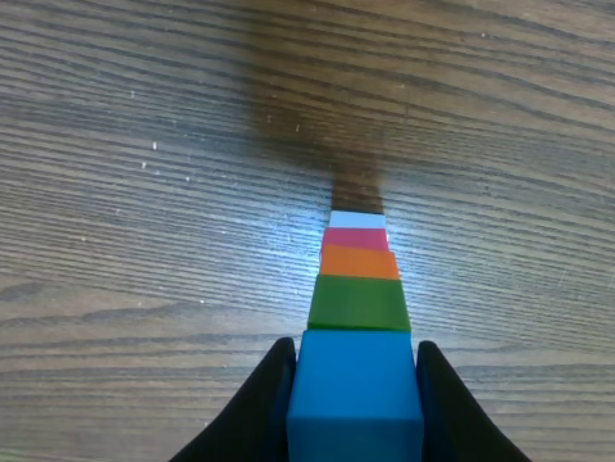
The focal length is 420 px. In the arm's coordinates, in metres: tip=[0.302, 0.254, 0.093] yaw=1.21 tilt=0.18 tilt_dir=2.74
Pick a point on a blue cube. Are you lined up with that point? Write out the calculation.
Blue cube: at (352, 416)
Going straight down, the gripper lands at: (354, 364)
Gap right in the picture: about 0.000 m
Gap up in the picture: about 0.009 m, ignoring height (the point only appears below the landing spot because of the viewpoint)
Picture right, in the arm's axes = (cos(yaw), sin(yaw)) = (cos(1.21), sin(1.21)) = (0.353, 0.936)
Picture up, in the arm's axes = (-sin(yaw), cos(yaw)) = (-0.936, 0.353)
Move = gap right * picture right + gap up * picture up = 0.000 * (0.353, 0.936) + 0.009 * (-0.936, 0.353) = (-0.008, 0.003) m
New position = tip + move = (0.302, 0.254) + (-0.008, 0.003) = (0.294, 0.257) m
Distance to move = sqrt((-0.008)^2 + 0.003^2) = 0.009 m
Lined up (within 0.02 m)? 0.009 < 0.02, so yes
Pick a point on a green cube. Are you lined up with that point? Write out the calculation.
Green cube: at (356, 302)
Going straight down, the gripper lands at: (354, 364)
Gap right in the picture: about 0.000 m
Gap up in the picture: about 0.011 m
Picture right, in the arm's axes = (cos(yaw), sin(yaw)) = (cos(1.21), sin(1.21)) = (0.353, 0.936)
Picture up, in the arm's axes = (-sin(yaw), cos(yaw)) = (-0.936, 0.353)
Move = gap right * picture right + gap up * picture up = 0.000 * (0.353, 0.936) + 0.011 * (-0.936, 0.353) = (-0.010, 0.004) m
New position = tip + move = (0.302, 0.254) + (-0.010, 0.004) = (0.292, 0.258) m
Distance to move = sqrt((-0.010)^2 + 0.004^2) = 0.011 m
Lined up (within 0.02 m)? 0.011 < 0.02, so yes
